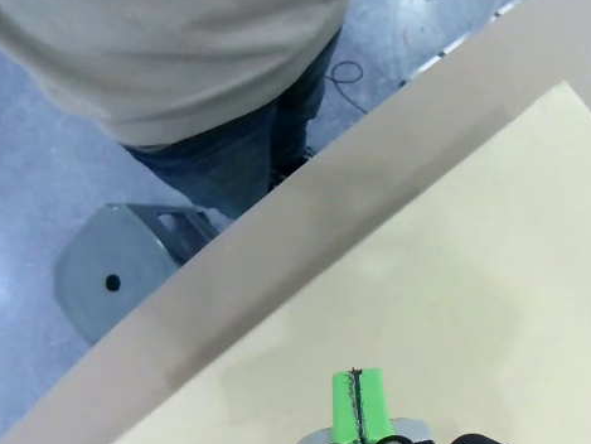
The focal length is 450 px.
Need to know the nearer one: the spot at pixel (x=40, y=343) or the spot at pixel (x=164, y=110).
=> the spot at pixel (x=164, y=110)
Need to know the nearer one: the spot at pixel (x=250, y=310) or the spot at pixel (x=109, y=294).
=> the spot at pixel (x=250, y=310)
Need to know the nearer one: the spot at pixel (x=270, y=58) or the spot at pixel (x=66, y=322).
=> the spot at pixel (x=270, y=58)
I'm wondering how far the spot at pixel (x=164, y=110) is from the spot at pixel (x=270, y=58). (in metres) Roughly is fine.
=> 0.09 m
